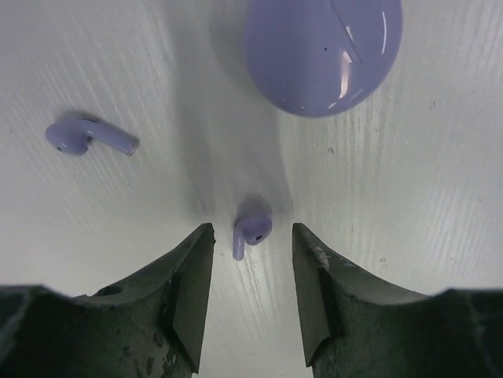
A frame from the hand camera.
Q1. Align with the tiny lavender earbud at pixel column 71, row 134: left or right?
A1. left

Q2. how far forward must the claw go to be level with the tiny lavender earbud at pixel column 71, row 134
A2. 1.1 cm

